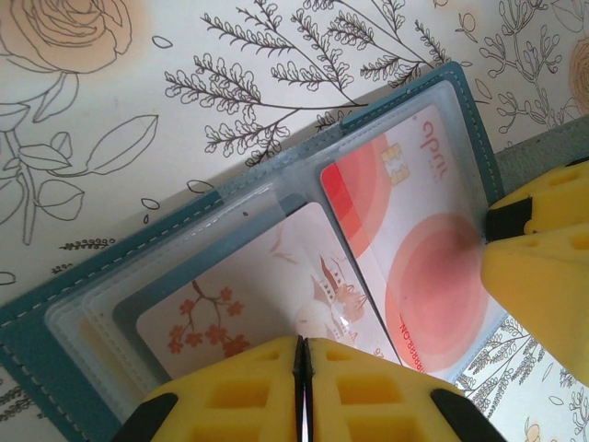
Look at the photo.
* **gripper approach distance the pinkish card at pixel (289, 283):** 0.4 in
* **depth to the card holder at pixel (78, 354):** 3.1 in
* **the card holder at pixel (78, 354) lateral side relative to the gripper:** Left
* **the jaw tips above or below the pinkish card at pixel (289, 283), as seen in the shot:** Below
